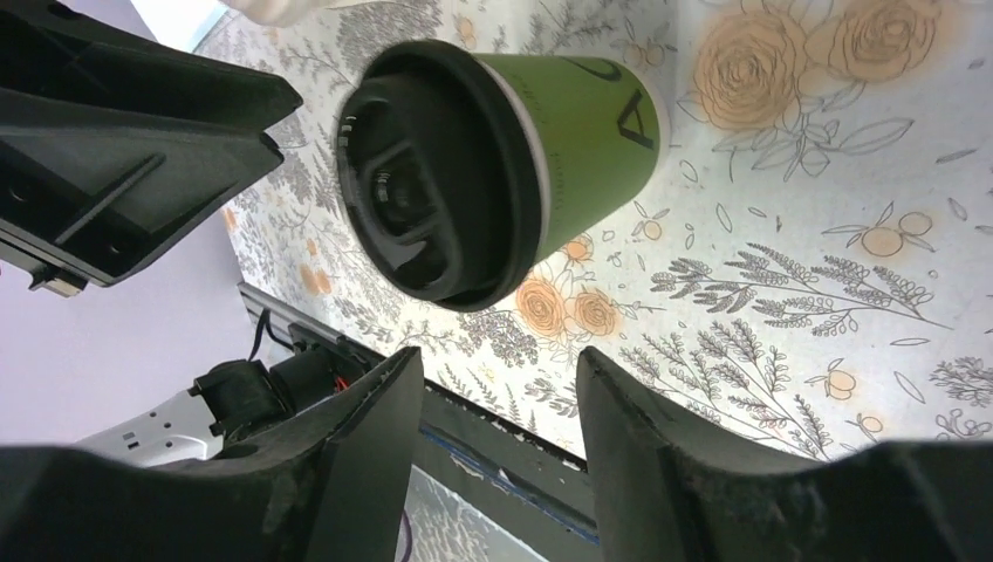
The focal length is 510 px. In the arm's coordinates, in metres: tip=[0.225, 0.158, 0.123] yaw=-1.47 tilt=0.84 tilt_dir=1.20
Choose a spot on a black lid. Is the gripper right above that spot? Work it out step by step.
Black lid: at (436, 164)
Spot straight below the gripper: (696, 226)
Offset right in the picture ≈ -0.021 m
Offset up in the picture ≈ 0.051 m
Picture right, in the arm's axes = (cos(yaw), sin(yaw)) = (cos(-1.47), sin(-1.47)) = (0.101, -0.995)
Picture up, in the arm's axes = (-sin(yaw), cos(yaw)) = (0.995, 0.101)
Move = offset right * picture right + offset up * picture up = -0.021 * (0.101, -0.995) + 0.051 * (0.995, 0.101) = (0.049, 0.026) m
Target = tip + move = (0.225, 0.158) + (0.049, 0.026) = (0.274, 0.184) m
Distance to move = sqrt(0.049^2 + 0.026^2) = 0.055 m
Lined up (within 0.02 m)? 0.055 >= 0.02, so no
